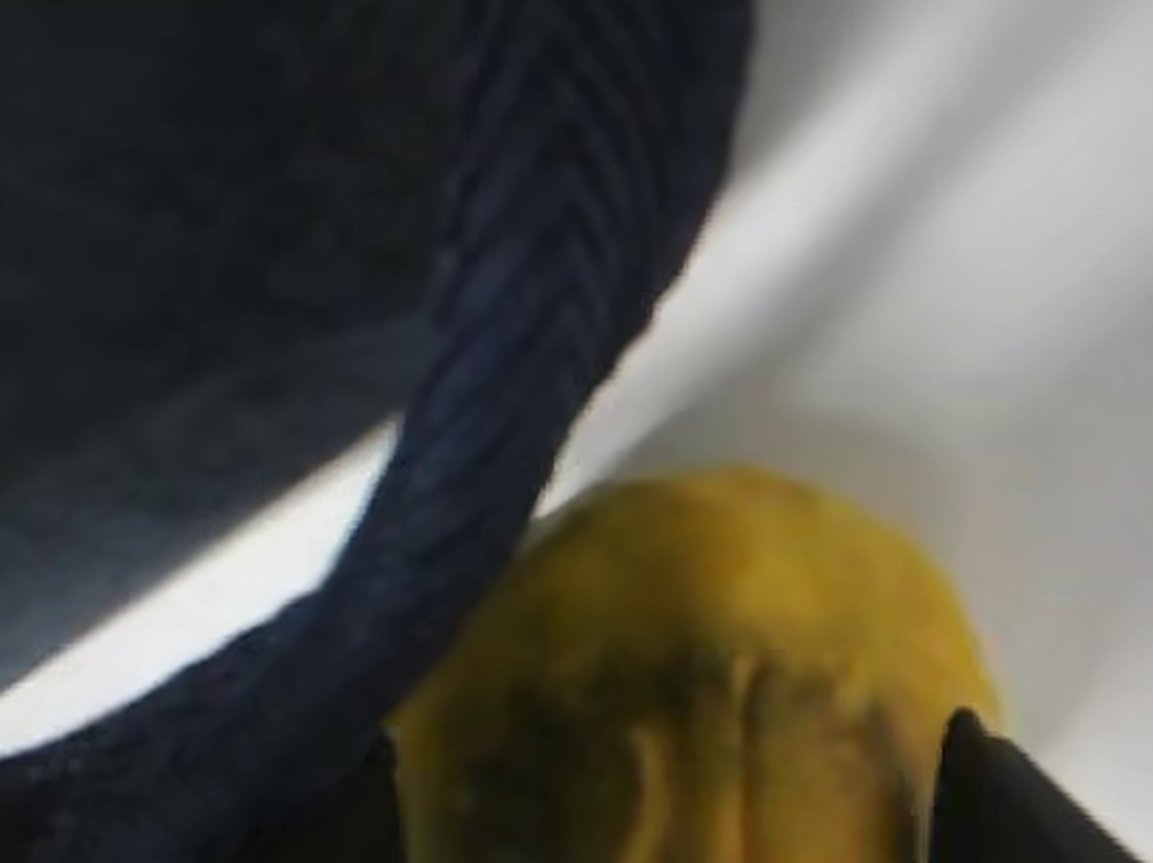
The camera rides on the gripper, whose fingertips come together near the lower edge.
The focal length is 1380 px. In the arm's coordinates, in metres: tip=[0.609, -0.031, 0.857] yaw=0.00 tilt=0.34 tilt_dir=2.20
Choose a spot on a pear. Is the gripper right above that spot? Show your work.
Pear: pixel (673, 819)
Going straight down, the gripper lands at: (662, 828)
Gap right in the picture ≈ 0.002 m
Gap up in the picture ≈ 0.005 m
Picture right, in the arm's axes = (cos(yaw), sin(yaw)) = (cos(0.00), sin(0.00)) = (1.000, 0.000)
Picture up, in the arm's axes = (-sin(yaw), cos(yaw)) = (0.000, 1.000)
Move = gap right × picture right + gap up × picture up = 0.002 × (1.000, 0.000) + 0.005 × (0.000, 1.000) = (0.002, 0.005) m
Goal = tip + move = (0.609, -0.031) + (0.002, 0.005) = (0.611, -0.026) m
Distance to move = √(0.002² + 0.005²) = 0.005 m
Lined up (within 0.02 m)? 0.005 < 0.02, so yes
